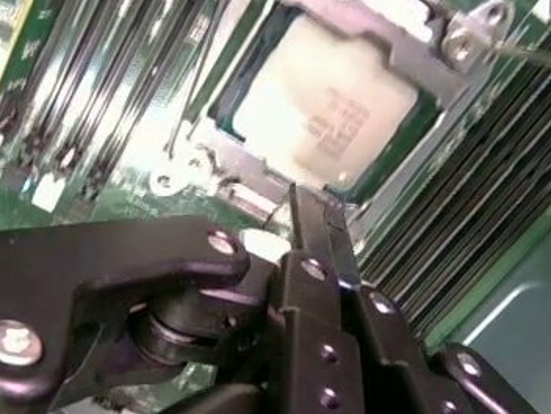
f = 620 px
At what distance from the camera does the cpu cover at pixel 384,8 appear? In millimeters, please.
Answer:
173 millimeters
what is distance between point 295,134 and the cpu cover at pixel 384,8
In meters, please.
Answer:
0.042 meters
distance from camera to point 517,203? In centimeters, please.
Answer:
20.5 centimeters
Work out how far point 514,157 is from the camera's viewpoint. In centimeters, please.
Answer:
19.7 centimeters
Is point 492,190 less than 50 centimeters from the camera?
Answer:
yes
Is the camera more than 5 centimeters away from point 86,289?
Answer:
yes
